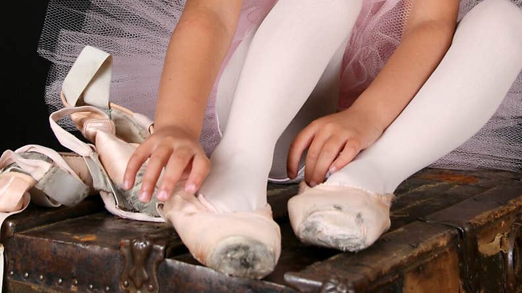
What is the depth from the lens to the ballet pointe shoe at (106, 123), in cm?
250.1
